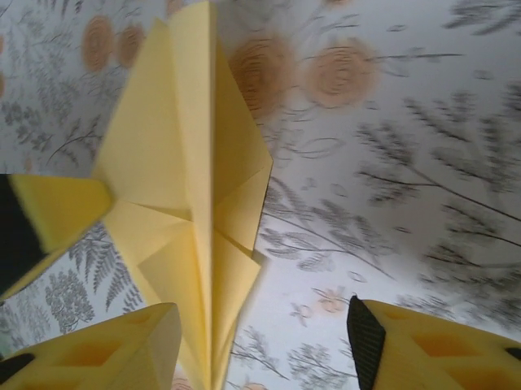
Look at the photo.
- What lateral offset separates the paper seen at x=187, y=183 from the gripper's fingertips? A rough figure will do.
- 4 centimeters to the left
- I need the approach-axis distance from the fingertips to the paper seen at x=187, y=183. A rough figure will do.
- 7 centimeters
